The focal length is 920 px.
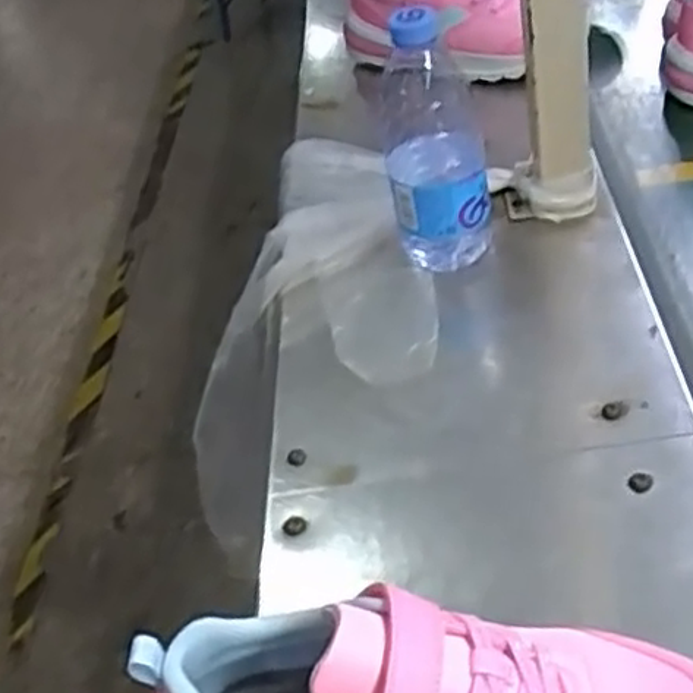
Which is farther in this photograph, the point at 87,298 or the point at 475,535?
the point at 87,298

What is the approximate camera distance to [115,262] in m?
2.038

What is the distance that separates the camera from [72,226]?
2249 millimetres

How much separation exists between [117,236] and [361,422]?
163.0 centimetres

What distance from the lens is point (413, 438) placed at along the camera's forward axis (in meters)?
0.616

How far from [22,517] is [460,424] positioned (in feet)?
3.875

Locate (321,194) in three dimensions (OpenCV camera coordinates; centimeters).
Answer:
(-2.2, -13.3, 80.1)

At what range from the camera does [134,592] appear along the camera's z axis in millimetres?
1436

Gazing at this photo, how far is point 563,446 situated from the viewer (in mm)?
574

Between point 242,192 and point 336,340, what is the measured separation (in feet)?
4.924

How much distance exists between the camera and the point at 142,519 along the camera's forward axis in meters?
1.503

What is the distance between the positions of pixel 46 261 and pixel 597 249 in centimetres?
158.8

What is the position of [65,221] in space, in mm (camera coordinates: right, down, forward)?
(-675, -303, 2260)

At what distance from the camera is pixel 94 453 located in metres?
1.656

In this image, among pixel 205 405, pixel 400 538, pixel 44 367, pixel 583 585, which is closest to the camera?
pixel 583 585

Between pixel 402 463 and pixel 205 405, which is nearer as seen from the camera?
pixel 402 463

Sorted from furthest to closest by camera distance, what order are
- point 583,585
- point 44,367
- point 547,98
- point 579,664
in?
point 44,367, point 547,98, point 583,585, point 579,664

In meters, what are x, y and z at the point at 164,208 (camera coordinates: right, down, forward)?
(-0.427, -0.327, 2.195)

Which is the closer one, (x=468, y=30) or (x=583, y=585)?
(x=583, y=585)

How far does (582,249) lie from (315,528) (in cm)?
30.3

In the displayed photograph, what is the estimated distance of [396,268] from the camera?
717mm

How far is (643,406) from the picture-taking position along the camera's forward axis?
577mm

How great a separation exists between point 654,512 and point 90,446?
130.1cm
